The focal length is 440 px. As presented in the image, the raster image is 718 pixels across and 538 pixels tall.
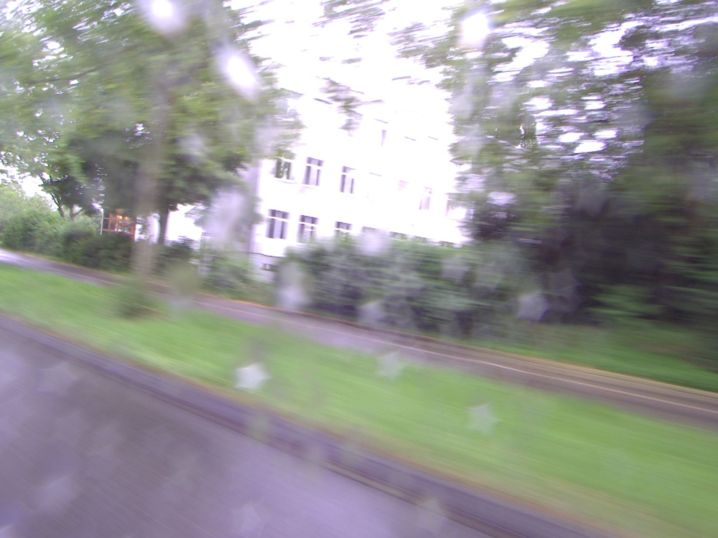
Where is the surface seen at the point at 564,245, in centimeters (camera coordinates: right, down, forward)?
(608, -68, 1338)

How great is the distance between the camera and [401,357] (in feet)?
25.0

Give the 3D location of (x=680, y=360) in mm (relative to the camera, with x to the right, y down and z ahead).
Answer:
(7245, 1989, 10240)

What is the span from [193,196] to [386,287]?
37.9ft

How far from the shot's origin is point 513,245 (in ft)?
43.3

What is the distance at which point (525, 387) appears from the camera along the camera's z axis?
7433 mm

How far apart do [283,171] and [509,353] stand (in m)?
7.16

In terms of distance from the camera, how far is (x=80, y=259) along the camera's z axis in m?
24.5

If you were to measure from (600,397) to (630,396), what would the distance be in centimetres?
73

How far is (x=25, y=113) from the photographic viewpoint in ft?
36.4

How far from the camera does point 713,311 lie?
389 inches

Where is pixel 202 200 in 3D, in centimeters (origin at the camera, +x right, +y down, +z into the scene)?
(-785, -330, 2203)

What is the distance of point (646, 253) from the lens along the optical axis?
13889 mm

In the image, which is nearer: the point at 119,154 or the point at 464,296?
the point at 464,296

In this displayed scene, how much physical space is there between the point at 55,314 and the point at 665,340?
47.0ft

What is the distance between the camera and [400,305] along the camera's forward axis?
12430 mm

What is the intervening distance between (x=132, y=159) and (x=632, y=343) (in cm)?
1949

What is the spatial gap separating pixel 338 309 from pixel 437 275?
3.69m

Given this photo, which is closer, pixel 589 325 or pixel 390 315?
pixel 390 315

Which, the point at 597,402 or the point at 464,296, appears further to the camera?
the point at 464,296

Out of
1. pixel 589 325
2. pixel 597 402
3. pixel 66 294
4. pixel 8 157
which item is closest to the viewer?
pixel 597 402

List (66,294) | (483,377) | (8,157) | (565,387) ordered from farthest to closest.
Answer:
1. (8,157)
2. (66,294)
3. (565,387)
4. (483,377)

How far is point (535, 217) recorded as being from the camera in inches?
452
